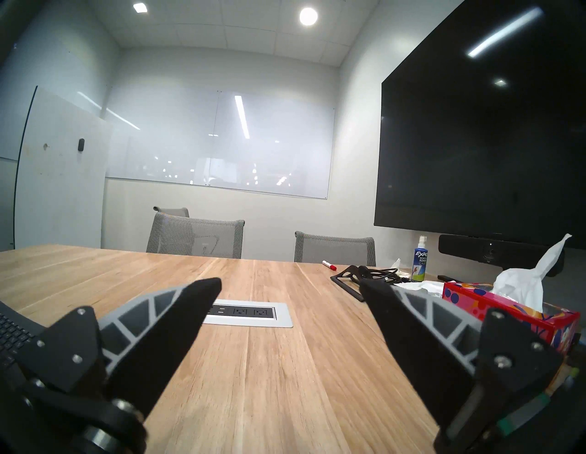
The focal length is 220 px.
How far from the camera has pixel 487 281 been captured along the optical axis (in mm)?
695

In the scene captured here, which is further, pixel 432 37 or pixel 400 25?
pixel 400 25

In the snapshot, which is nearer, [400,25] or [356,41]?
[400,25]

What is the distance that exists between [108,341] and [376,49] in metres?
2.438

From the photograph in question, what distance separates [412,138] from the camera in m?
1.058

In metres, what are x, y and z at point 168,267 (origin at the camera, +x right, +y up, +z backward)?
(-0.411, -0.158, -0.723)

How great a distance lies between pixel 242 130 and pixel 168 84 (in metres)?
1.158

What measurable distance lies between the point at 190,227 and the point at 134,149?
2264 mm

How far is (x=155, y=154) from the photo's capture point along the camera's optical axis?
8.491 feet

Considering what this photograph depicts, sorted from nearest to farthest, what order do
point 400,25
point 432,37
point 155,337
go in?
point 155,337 → point 432,37 → point 400,25

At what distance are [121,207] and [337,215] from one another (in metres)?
2.623

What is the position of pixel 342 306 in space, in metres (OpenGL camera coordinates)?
(0.134, -0.215, -0.551)

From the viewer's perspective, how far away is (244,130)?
8.894 feet

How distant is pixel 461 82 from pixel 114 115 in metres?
3.528

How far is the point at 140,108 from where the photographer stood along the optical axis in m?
2.540

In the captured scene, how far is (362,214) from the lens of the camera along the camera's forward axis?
6.095 feet

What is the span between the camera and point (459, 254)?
71.4 centimetres

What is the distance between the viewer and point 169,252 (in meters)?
1.029

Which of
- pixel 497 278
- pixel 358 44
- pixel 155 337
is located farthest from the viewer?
pixel 358 44

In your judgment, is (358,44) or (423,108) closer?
(423,108)

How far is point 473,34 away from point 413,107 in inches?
18.41

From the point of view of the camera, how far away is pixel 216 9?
1.936 m

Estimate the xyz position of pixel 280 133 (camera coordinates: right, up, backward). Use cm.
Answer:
(-10.9, 110.4, -276.5)
